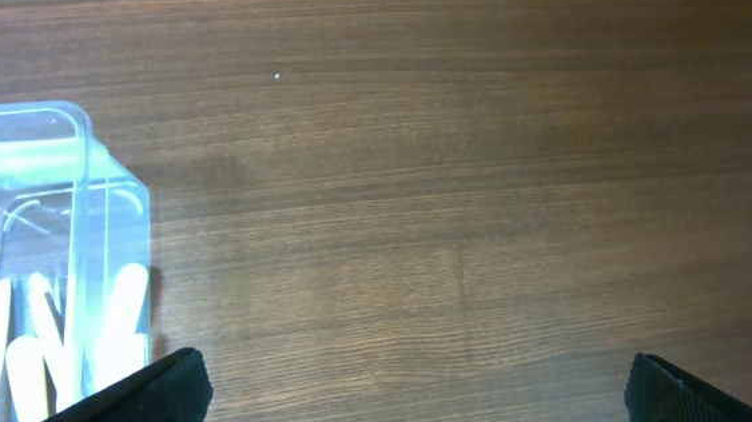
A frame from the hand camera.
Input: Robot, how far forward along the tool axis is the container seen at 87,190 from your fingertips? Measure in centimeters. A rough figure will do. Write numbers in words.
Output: Sixteen centimetres.
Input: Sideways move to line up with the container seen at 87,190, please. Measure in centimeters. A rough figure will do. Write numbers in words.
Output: Left by nineteen centimetres.
